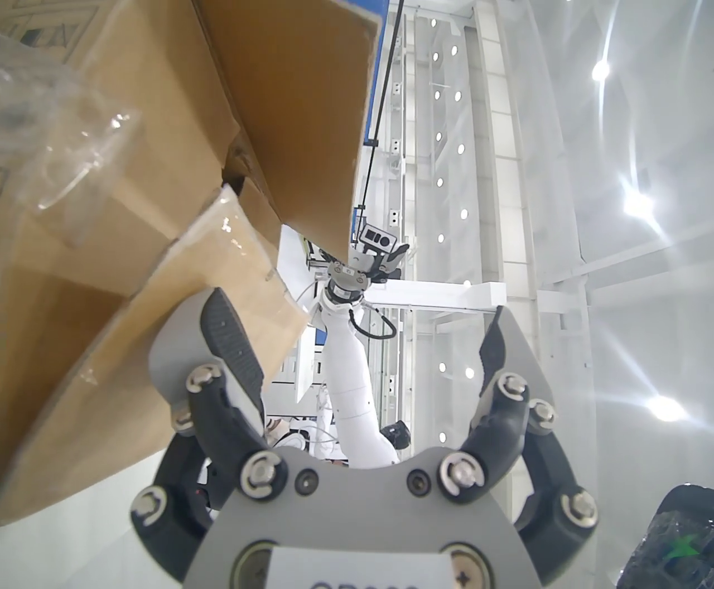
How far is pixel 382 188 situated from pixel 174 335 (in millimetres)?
6873

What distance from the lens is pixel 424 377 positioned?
20.970 ft

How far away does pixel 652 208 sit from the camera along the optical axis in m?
3.494

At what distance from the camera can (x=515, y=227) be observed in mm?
5955

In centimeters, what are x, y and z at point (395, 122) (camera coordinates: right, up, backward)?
(77.7, 425.3, -650.8)

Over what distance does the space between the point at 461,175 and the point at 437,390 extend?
5.208 m

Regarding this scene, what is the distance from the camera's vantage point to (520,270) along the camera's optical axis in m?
5.970

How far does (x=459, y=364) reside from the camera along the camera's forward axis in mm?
6041

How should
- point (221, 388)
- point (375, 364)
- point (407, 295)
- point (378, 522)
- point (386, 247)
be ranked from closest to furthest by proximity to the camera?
point (378, 522), point (221, 388), point (386, 247), point (407, 295), point (375, 364)

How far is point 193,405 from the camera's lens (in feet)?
0.237

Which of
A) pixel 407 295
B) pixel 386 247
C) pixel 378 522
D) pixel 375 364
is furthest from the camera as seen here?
pixel 375 364

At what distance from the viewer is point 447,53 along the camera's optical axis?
634.3cm

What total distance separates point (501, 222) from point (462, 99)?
3.203 m

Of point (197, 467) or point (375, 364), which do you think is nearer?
point (197, 467)

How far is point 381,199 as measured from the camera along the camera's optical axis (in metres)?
6.439

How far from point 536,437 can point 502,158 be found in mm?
7142

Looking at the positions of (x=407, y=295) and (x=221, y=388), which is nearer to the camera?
(x=221, y=388)

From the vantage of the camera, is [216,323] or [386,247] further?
[386,247]

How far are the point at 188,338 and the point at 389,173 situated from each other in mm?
7088

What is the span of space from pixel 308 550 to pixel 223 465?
29mm

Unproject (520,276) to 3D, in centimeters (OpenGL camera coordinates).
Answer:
(352.7, 40.5, -596.5)

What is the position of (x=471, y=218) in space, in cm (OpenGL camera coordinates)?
(250.5, 176.1, -619.8)

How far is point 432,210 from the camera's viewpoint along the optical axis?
671.8cm
